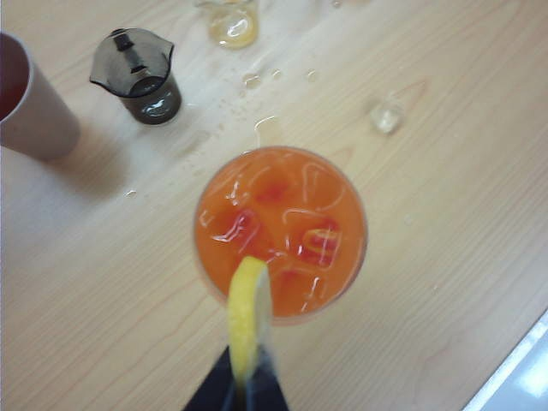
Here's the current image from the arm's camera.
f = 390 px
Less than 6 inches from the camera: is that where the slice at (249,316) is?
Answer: Yes
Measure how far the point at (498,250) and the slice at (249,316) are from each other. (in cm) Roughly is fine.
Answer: Just about 33 centimeters.
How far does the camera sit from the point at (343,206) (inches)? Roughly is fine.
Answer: 6 inches from the camera.
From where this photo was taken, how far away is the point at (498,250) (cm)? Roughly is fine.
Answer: The camera is 35 centimeters from the point at (498,250).
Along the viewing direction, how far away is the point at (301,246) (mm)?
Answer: 151 millimeters, roughly.
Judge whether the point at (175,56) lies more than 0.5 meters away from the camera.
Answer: No
